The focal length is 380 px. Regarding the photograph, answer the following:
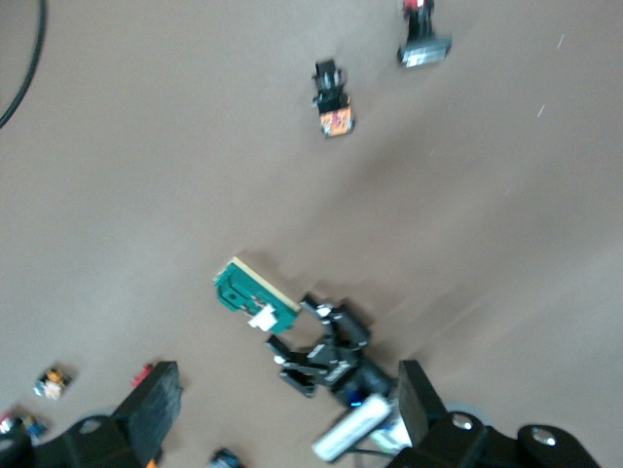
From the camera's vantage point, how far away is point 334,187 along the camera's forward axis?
0.466 meters

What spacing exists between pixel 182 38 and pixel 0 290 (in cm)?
49.3

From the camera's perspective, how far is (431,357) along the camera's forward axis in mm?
559

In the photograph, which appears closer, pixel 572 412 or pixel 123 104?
pixel 123 104

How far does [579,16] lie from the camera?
0.369m

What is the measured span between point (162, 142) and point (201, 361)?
13.69 inches

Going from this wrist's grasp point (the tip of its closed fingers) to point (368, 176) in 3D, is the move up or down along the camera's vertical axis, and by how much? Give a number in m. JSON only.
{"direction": "up", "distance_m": 0.131}

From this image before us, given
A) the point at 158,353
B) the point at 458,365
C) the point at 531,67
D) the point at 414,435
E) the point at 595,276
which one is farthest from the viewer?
the point at 158,353

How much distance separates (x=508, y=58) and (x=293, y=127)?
0.240m

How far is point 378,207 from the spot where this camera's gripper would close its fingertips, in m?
0.335

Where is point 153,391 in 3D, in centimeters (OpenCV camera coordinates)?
(-5.4, 5.2, 12.6)

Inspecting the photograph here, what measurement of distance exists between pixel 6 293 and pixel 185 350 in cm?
29.6

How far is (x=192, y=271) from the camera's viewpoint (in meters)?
0.536

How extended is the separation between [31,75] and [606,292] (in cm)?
76.8

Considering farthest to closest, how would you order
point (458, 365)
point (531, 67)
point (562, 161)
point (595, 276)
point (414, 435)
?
point (458, 365) → point (595, 276) → point (562, 161) → point (531, 67) → point (414, 435)

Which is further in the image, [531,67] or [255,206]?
[255,206]

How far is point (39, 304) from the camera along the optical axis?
0.591 meters

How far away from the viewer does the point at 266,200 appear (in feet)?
1.581

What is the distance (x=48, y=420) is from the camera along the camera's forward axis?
2.329 ft

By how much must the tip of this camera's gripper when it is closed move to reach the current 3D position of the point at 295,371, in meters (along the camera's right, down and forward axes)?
(-0.017, 0.145, 0.402)

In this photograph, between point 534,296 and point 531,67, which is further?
point 534,296

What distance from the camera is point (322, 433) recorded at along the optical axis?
648mm

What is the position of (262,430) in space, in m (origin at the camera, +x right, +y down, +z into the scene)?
(-0.091, 0.343, 0.661)

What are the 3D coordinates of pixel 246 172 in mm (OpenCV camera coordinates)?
(-83, -79, 469)

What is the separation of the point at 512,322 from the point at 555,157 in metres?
0.230

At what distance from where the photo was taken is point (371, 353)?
22.28 inches

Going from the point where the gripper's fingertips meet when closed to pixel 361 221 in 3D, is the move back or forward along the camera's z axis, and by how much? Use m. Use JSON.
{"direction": "forward", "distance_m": 0.317}
